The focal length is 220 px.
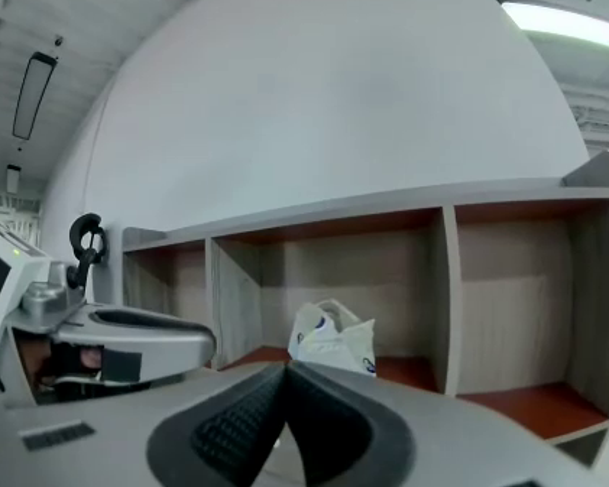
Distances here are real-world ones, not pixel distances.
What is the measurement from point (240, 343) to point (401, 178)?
1.246 feet

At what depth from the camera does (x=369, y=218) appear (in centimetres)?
24.6

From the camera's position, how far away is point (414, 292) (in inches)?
12.39

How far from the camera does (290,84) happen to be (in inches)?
17.42

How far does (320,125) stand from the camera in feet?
1.321

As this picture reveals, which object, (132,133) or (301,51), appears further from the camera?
(132,133)

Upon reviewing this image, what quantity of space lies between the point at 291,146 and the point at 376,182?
0.608ft

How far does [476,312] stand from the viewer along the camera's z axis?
0.900ft

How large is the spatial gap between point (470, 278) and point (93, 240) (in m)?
1.171

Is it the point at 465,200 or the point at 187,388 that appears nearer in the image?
the point at 187,388

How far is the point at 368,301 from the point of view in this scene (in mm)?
338

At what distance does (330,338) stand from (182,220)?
1.596ft

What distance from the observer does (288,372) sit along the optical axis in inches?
3.81

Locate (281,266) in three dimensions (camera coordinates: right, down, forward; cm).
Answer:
(-4.2, 4.3, 40.0)

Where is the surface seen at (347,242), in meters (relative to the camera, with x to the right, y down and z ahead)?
(0.072, -0.003, 0.361)

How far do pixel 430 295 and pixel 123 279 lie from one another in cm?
60.9

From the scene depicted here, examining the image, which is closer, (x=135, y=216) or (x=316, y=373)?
(x=316, y=373)

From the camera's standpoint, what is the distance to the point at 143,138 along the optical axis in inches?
26.83

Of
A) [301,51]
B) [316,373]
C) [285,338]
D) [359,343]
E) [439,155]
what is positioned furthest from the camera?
[301,51]

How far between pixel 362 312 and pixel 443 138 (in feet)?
1.041

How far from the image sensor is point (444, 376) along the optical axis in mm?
183

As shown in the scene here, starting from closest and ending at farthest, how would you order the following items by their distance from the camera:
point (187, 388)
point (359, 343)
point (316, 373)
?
point (187, 388) → point (316, 373) → point (359, 343)

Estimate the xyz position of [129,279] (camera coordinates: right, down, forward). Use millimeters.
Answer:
(-407, 82, 414)
